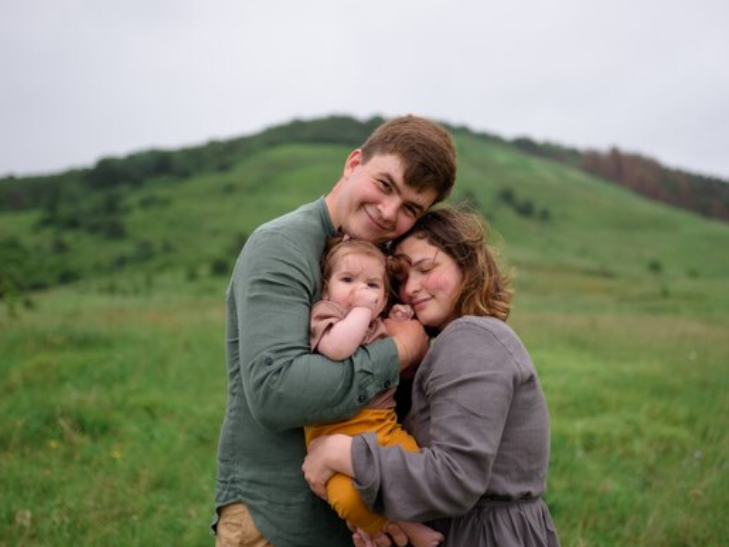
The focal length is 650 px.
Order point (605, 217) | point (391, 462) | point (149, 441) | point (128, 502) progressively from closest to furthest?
point (391, 462) < point (128, 502) < point (149, 441) < point (605, 217)

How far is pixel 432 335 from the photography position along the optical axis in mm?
2660

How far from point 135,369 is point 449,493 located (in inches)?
289

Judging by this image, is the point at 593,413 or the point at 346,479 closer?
the point at 346,479

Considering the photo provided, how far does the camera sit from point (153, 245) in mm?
37553

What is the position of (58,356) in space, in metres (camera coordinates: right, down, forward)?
(-4.10, 1.11, 8.79)

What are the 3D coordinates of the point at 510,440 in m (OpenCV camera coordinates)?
(0.51, 0.58, 2.26)

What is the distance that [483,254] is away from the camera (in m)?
2.48

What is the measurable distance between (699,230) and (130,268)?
1789 inches

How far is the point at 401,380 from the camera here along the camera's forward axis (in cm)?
258

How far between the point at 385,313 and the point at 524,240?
46028mm

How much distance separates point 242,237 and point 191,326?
81.2ft

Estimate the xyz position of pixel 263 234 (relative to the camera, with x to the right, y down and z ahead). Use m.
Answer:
(-0.35, -0.14, 2.29)

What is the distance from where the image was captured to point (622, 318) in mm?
17582

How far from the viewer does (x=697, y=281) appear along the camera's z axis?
34059 millimetres

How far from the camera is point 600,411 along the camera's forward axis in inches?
306

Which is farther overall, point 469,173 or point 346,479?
point 469,173

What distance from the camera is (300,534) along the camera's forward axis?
232 centimetres

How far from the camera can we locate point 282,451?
2337mm

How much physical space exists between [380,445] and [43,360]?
24.6 ft

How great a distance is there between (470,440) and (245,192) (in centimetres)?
5185

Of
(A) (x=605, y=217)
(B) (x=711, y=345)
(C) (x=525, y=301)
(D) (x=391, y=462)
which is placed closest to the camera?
(D) (x=391, y=462)

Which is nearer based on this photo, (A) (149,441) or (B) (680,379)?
(A) (149,441)
